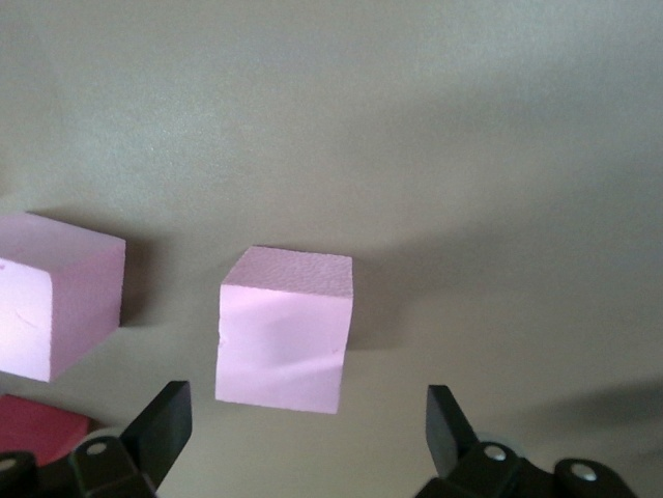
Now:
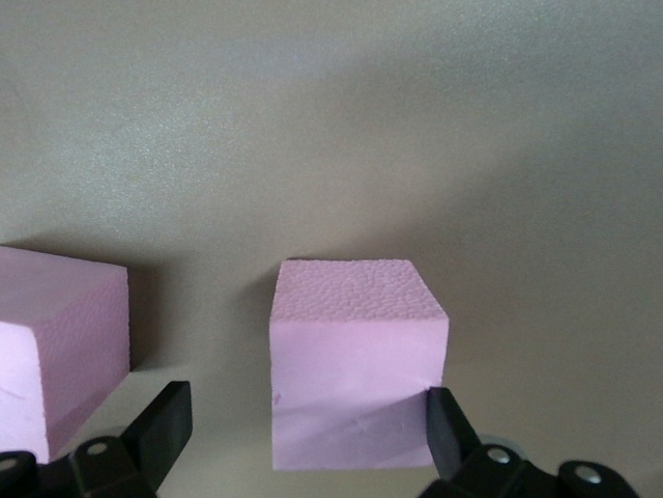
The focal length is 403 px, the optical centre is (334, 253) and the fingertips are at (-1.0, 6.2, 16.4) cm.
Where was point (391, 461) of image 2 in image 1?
[304, 405]
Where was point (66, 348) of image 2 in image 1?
[73, 294]
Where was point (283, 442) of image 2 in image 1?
[224, 379]
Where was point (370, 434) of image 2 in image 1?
[290, 381]
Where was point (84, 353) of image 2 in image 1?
[85, 301]
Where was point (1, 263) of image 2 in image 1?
[28, 225]
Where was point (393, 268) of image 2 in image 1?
[334, 261]
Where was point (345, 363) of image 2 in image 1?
[275, 323]
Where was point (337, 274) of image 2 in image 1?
[288, 260]
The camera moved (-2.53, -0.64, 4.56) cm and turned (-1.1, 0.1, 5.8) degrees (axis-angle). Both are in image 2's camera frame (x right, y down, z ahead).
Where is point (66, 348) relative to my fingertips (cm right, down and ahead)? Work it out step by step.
Same point in image 1: (73, 294)
Lens distortion: small
With the camera's turn undone = (73, 294) rotated by (1.1, -0.1, -5.8) degrees = (78, 312)
Shift in y = 312 − 348 = -36 px
Pixels from centre = 312 − 253 = 59 px
Depth = (focal length × move down − pixels from centre × move ahead) ÷ shift = (403 × (-0.64) − 59 × 4.56) ÷ (-36) = (-257.92 − 269.04) ÷ (-36) = -526.96 ÷ (-36) = 14.6 cm
Right of the camera = (x − centre x) × depth ÷ focal length = (66 − 334) × 14.6 ÷ 403 = -9.7 cm
Down from the camera = (y − centre y) × depth ÷ focal length = (348 − 253) × 14.6 ÷ 403 = 3.4 cm
Offset = (right, down, depth) − fingertips = (-9.7, 3.4, 14.6) − (-1.0, 6.2, 16.4) = (-8.7, -2.8, -1.8) cm
If I closed now, would that point be between the fingertips? no
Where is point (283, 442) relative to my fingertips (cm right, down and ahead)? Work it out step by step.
Same point in image 1: (224, 379)
Lens distortion: small
With the camera's turn undone = (224, 379) rotated by (1.1, -0.1, -5.8) degrees = (237, 381)
Shift in y = 381 − 442 = -61 px
Pixels from centre = 381 − 253 = 128 px
Depth = (focal length × move down − pixels from centre × move ahead) ÷ shift = (403 × (-0.64) − 128 × 4.56) ÷ (-61) = (-257.92 − 583.68) ÷ (-61) = -841.6 ÷ (-61) = 13.8 cm
Right of the camera = (x − centre x) × depth ÷ focal length = (283 − 334) × 13.8 ÷ 403 = -1.7 cm
Down from the camera = (y − centre y) × depth ÷ focal length = (442 − 253) × 13.8 ÷ 403 = 6.5 cm
Offset = (right, down, depth) − fingertips = (-1.7, 6.5, 13.8) − (-1.0, 6.2, 16.4) = (-0.7, 0.3, -2.6) cm
If I closed now, would that point be between the fingertips? maybe
